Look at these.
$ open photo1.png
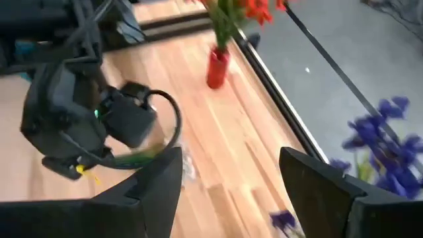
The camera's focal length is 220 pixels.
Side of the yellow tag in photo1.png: left.
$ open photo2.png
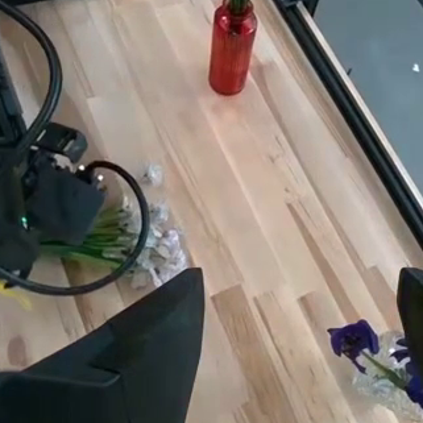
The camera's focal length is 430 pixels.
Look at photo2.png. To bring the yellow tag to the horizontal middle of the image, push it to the right.
